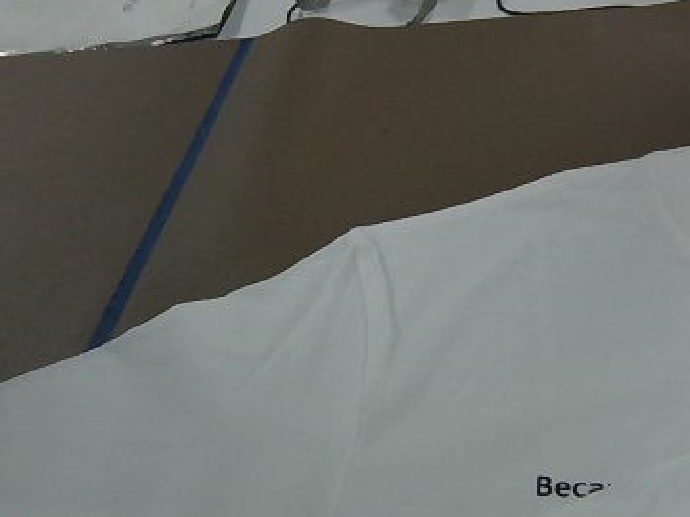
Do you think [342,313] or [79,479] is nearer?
[79,479]

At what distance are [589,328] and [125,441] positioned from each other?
0.213m

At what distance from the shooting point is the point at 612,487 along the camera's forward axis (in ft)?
1.087

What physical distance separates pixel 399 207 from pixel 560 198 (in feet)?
0.280

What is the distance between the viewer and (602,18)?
55.8 centimetres

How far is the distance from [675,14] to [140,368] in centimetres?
38.4

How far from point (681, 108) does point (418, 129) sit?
0.148 metres

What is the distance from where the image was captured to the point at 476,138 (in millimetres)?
501

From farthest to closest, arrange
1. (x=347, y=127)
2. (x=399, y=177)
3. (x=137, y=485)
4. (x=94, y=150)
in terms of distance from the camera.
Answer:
(x=94, y=150) > (x=347, y=127) > (x=399, y=177) > (x=137, y=485)

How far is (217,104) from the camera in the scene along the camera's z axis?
585mm

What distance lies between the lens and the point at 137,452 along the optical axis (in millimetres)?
396

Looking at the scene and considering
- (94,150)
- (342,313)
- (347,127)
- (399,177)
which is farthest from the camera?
(94,150)

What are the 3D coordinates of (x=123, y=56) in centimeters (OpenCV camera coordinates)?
(-16.0, -14.7, 65.7)

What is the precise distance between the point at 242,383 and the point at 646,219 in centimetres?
21.0

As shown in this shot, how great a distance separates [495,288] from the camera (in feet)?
1.365

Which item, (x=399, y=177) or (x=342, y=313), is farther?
(x=399, y=177)

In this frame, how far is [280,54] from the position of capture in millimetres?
612

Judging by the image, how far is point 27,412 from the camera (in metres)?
0.429

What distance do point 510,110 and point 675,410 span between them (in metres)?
0.224

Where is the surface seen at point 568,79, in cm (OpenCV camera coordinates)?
(13.3, -10.7, 52.1)

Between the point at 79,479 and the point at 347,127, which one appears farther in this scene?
the point at 347,127

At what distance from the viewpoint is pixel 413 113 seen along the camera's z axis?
53.1cm

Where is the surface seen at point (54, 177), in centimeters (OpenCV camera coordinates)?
(-18.1, -5.1, 56.6)
